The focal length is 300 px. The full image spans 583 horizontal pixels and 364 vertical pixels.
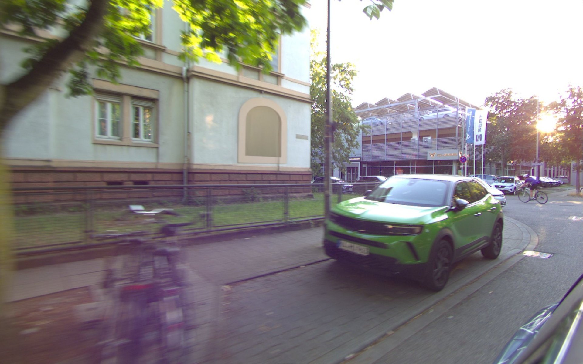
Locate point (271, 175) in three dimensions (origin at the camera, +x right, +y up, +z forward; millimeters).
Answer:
(-721, 118, 13481)

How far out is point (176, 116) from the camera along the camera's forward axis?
11.4 m

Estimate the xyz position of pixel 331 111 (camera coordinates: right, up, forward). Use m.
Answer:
(0.87, 1.28, 5.95)

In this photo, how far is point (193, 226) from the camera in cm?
646

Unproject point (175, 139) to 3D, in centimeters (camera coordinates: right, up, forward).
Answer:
(-422, 142, 1138)

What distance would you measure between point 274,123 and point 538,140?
2487 centimetres

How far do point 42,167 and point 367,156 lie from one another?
36.2m

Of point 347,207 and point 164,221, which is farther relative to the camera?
point 164,221

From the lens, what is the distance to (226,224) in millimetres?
6746

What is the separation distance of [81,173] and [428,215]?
32.5 ft

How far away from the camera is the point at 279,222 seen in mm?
7017

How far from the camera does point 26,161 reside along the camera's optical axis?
8.32 metres

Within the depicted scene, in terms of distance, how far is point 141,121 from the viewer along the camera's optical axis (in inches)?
427

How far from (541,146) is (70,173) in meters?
32.2

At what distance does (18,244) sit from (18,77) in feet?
11.8

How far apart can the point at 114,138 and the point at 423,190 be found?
31.8 ft

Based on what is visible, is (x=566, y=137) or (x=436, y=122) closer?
(x=566, y=137)

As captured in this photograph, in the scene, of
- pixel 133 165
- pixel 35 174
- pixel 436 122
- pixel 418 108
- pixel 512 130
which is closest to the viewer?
pixel 35 174

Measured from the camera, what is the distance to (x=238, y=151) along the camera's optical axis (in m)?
12.5

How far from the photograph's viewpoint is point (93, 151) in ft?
31.9

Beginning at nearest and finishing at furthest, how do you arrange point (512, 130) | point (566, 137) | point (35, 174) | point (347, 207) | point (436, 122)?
point (347, 207) → point (35, 174) → point (566, 137) → point (512, 130) → point (436, 122)

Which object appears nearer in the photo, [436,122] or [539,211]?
[539,211]

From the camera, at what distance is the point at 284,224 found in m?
7.02
